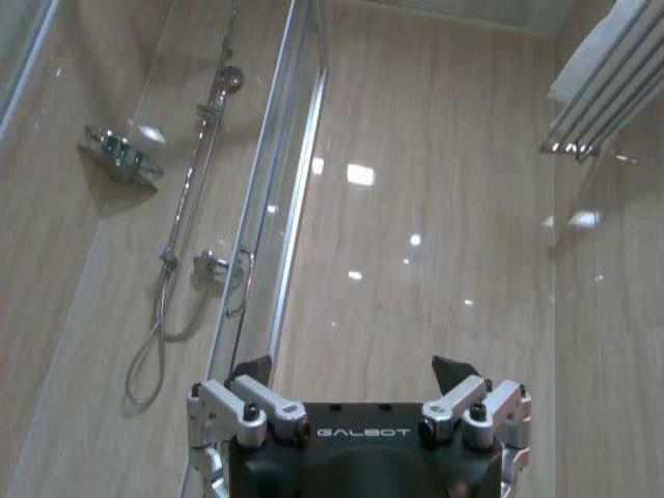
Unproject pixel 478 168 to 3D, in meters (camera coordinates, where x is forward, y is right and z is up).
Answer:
(1.542, 0.651, 0.291)

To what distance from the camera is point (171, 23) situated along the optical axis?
175.2cm

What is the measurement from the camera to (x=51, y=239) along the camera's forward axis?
125.6 cm

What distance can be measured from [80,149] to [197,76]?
59.0 cm

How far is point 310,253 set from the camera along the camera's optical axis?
1.446 meters

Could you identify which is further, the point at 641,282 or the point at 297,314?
the point at 297,314

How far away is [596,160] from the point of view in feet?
4.059

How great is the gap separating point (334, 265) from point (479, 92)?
0.966 metres

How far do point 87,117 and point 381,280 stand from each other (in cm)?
129.9

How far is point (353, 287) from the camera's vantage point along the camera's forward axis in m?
1.410

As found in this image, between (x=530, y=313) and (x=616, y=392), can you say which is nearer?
(x=616, y=392)

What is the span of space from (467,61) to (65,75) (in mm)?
1738

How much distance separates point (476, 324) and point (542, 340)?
0.261 meters

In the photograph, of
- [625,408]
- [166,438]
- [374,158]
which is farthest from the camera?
[374,158]

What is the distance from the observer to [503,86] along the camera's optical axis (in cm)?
164.9

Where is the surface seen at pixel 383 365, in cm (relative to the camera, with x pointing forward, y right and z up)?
(133.1, 18.5, -33.3)

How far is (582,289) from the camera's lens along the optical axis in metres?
1.219

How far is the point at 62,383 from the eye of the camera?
130.1 centimetres

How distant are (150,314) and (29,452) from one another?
1.778 feet

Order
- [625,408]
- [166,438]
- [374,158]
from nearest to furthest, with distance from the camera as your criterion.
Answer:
[625,408] < [166,438] < [374,158]

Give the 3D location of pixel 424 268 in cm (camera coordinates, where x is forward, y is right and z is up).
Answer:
(143.1, 37.4, -4.7)

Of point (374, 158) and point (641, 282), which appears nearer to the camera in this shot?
point (641, 282)

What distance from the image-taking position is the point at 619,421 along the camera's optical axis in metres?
0.976
